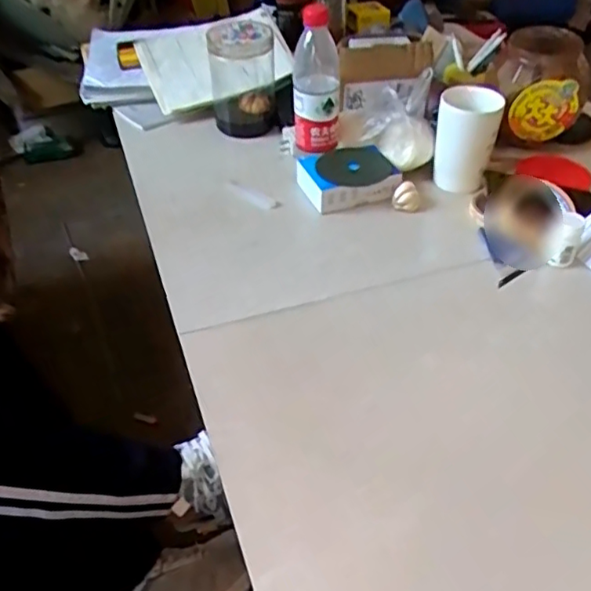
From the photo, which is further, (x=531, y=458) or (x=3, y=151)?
(x=3, y=151)

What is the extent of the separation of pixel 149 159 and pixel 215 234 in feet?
0.823

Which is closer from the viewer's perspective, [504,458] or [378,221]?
[504,458]

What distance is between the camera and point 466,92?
2.601 feet

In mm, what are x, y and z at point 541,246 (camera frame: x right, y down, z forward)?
(304, -61, 762)

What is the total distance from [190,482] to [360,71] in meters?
0.617

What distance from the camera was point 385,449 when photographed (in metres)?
0.543

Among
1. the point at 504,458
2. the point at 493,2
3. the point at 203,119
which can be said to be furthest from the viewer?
the point at 493,2

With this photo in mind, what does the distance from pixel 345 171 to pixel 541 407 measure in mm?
412

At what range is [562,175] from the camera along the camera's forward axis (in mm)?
879

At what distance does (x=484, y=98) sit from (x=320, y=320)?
0.381m

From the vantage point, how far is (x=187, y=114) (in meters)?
1.053

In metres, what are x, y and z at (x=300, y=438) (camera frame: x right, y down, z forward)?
(0.005, 0.130, 0.562)

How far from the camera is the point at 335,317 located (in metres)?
0.665

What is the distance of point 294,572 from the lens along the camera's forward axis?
47.4 cm

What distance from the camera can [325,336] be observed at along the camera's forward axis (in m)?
0.637

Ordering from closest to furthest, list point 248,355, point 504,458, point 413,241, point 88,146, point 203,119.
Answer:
point 504,458 < point 248,355 < point 413,241 < point 203,119 < point 88,146

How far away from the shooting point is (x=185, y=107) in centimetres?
105.5

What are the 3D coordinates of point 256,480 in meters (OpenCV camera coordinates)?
(-0.034, 0.160, 0.534)

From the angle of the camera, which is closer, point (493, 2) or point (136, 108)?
point (136, 108)

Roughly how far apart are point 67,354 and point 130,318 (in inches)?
5.55

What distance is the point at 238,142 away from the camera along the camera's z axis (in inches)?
39.36

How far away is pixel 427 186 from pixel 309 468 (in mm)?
462
